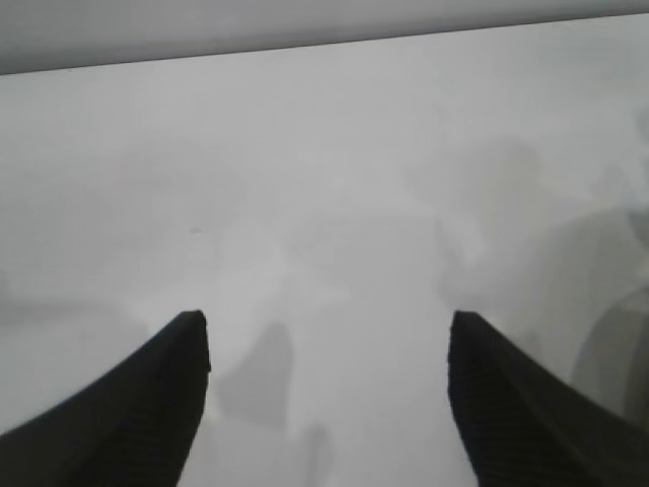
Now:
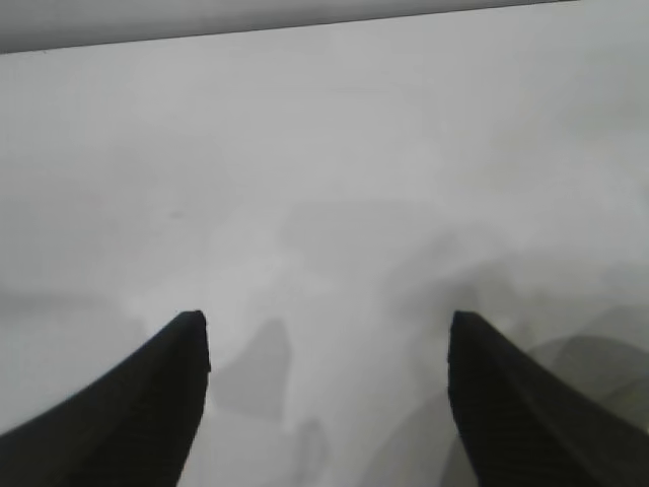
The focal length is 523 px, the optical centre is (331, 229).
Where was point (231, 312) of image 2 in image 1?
[235, 318]
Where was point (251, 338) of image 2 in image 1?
[256, 343]
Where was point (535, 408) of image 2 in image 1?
on the gripper
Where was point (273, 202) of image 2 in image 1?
[277, 209]
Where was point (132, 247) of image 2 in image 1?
[138, 253]
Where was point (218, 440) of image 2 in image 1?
[222, 445]
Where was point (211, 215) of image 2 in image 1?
[216, 222]
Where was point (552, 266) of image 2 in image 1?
[560, 273]
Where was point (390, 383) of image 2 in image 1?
[395, 389]
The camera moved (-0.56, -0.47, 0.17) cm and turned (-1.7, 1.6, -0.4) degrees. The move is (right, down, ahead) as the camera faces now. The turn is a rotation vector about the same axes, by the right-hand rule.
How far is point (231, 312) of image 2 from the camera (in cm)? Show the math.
Match in image 1: (235, 318)
Lens distortion: small
Corrected for the turn = (235, 318) rotated by (1.7, -1.6, 0.4) degrees = (220, 302)
Parallax in x = 220 - 231 = -11 px
Pixels from centre = 220 - 331 = -111 px
Depth = (focal length * move right - pixels from centre * move ahead) / parallax = (523 * (-0.56) - (-111) * 0.17) / (-11) = (-292.88 - (-18.87)) / (-11) = -274.01 / (-11) = 24.9 cm
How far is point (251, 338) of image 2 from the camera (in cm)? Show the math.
Match in image 1: (256, 343)
Lens distortion: small
Corrected for the turn = (256, 343) rotated by (1.7, -1.6, 0.4) degrees = (241, 327)
Parallax in y = 327 - 338 = -11 px
Pixels from centre = 327 - 229 = 98 px
Depth = (focal length * move down - pixels from centre * move ahead) / parallax = (523 * (-0.47) - 98 * 0.17) / (-11) = (-245.81 - 16.66) / (-11) = -262.47 / (-11) = 23.9 cm
